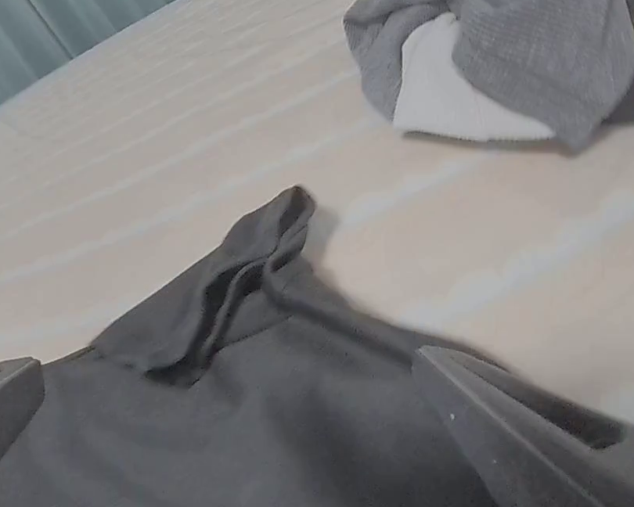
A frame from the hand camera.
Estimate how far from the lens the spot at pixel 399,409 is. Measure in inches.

Around 6.6 in.

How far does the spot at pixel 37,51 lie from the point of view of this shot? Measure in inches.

I'd say 43.6 in.

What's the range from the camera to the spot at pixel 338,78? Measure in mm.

Looks like 336 mm.

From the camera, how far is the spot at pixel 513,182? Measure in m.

Maybe 0.219 m.

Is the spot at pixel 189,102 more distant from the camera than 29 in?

nope

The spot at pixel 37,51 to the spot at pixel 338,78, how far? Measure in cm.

Somewhere around 140.1 cm.

